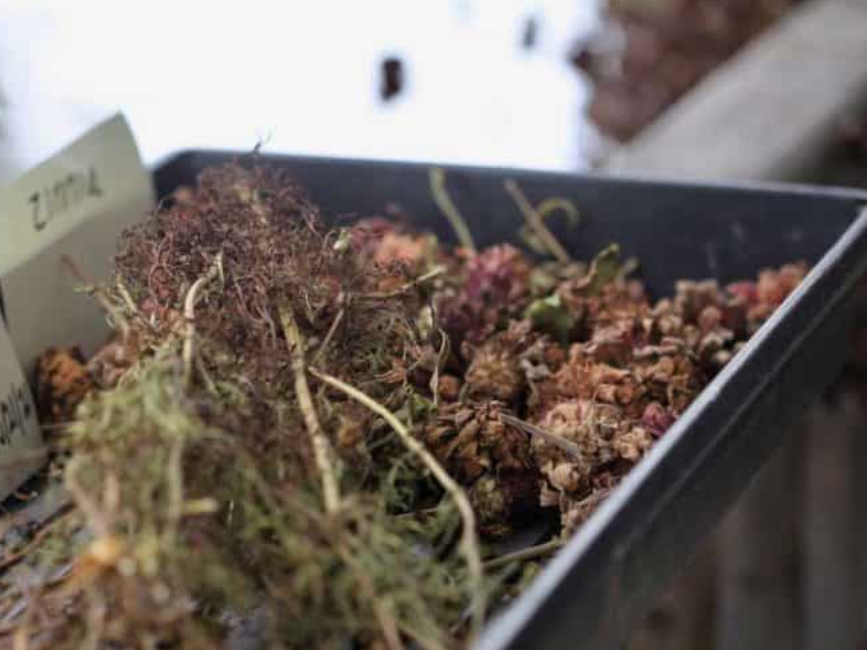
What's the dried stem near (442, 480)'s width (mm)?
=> 3 mm
